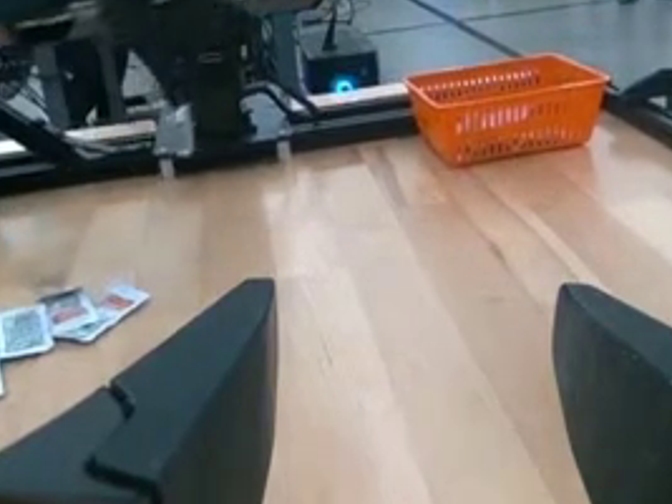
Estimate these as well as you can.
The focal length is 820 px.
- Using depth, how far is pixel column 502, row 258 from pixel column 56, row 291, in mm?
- 292 millimetres
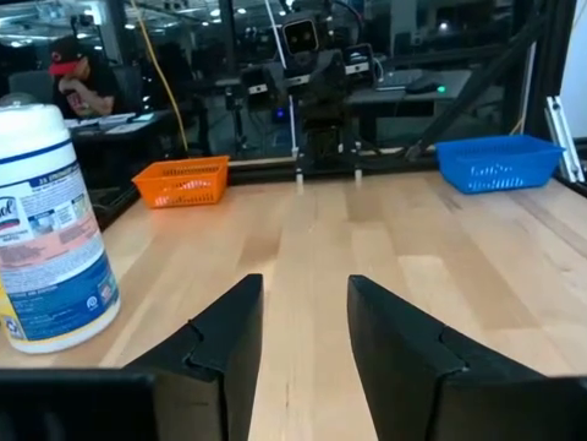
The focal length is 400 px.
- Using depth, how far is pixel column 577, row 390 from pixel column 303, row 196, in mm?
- 630 millimetres
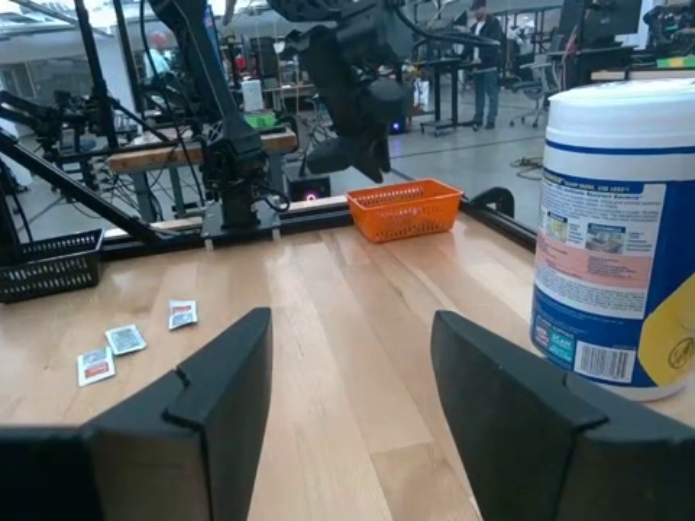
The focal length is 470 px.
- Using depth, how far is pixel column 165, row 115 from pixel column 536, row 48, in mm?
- 3749 millimetres
